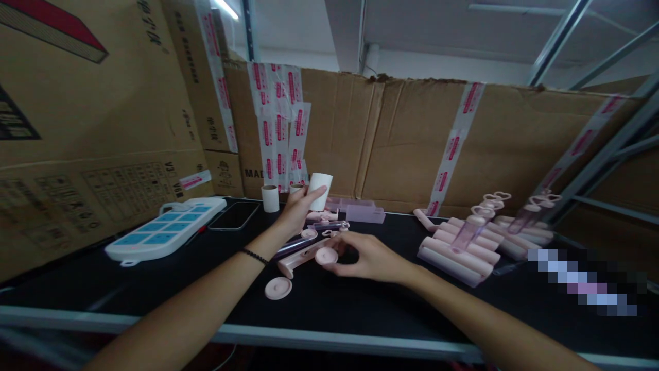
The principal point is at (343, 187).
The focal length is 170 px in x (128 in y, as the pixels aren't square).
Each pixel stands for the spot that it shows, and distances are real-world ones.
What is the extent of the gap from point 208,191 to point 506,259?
89.1 centimetres

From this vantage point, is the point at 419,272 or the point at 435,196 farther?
the point at 435,196

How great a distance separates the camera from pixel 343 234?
0.940ft

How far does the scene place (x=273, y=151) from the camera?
49.8 cm

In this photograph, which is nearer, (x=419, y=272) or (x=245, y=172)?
(x=419, y=272)

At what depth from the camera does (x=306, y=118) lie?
0.45 meters

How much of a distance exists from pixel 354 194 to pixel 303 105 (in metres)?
0.36

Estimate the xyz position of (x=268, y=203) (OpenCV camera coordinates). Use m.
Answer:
(-0.224, 0.062, 0.501)

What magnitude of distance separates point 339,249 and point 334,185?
0.28 m

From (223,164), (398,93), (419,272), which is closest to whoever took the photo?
(419,272)

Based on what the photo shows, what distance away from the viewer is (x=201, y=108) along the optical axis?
443 millimetres

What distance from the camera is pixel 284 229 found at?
27.6 cm

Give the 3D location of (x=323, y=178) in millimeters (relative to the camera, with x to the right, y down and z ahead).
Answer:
(-42, -26, 352)

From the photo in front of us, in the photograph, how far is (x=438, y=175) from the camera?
0.53 meters

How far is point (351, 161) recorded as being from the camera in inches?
20.07

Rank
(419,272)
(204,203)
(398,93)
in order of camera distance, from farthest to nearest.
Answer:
(204,203) > (398,93) > (419,272)

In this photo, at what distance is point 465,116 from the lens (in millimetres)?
441

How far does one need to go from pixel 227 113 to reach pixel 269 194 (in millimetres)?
302

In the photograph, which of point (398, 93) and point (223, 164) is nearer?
point (398, 93)

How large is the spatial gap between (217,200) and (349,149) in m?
0.44

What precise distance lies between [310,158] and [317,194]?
23.9 centimetres

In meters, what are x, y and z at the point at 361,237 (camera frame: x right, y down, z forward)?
(0.029, 0.106, 0.271)

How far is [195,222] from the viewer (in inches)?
15.22
